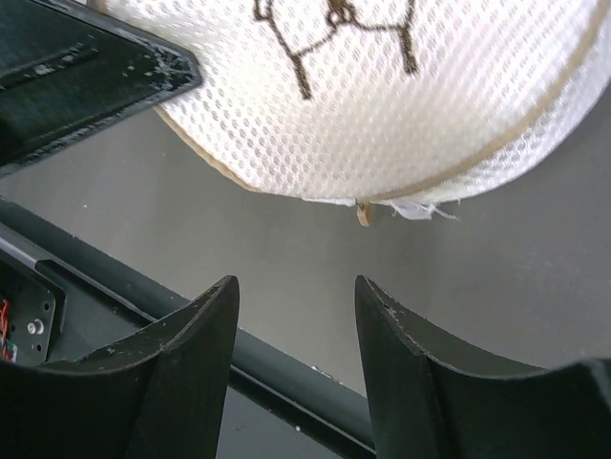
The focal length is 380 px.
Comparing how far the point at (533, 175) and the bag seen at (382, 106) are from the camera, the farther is the point at (533, 175).
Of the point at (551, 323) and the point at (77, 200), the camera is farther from the point at (77, 200).
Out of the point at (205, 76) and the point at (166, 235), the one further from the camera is the point at (166, 235).
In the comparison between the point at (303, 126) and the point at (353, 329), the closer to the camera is the point at (303, 126).
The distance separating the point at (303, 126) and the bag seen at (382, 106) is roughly 31 mm.
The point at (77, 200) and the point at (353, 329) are 250 mm apart.
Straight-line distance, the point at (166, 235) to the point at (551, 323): 240 mm.
